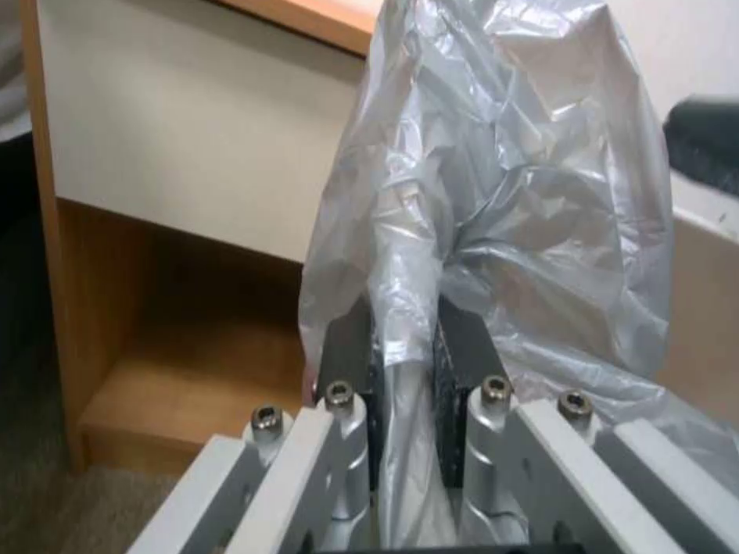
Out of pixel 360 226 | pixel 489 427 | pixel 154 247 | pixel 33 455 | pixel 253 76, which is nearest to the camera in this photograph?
pixel 489 427

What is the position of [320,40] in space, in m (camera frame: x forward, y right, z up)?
(0.300, -0.038, 0.139)

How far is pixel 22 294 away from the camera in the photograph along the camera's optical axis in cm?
46.9

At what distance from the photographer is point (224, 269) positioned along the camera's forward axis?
0.70 metres

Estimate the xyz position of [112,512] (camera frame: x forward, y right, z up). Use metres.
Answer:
(0.442, -0.301, -0.207)

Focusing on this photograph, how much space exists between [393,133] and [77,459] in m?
0.51

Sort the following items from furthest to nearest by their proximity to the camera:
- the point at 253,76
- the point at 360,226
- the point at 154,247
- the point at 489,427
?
the point at 154,247, the point at 253,76, the point at 360,226, the point at 489,427

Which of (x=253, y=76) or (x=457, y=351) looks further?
(x=253, y=76)

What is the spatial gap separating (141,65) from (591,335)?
335mm

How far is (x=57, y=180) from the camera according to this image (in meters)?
0.33

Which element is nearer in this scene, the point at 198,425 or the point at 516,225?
the point at 516,225

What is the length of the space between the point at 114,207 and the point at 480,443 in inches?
14.22

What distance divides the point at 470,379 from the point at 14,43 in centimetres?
47.7

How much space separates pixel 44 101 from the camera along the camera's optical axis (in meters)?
0.30

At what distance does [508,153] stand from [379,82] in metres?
0.06

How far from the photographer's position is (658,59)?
0.63 meters

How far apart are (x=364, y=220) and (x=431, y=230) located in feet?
0.08

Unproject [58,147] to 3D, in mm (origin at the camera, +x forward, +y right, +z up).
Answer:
(315, -258, 81)

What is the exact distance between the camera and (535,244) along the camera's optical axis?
161 mm

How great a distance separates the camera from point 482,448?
0.305 feet

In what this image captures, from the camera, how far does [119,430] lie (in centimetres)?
44.6

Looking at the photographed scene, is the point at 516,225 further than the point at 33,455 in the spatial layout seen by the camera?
No

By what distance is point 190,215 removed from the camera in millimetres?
344
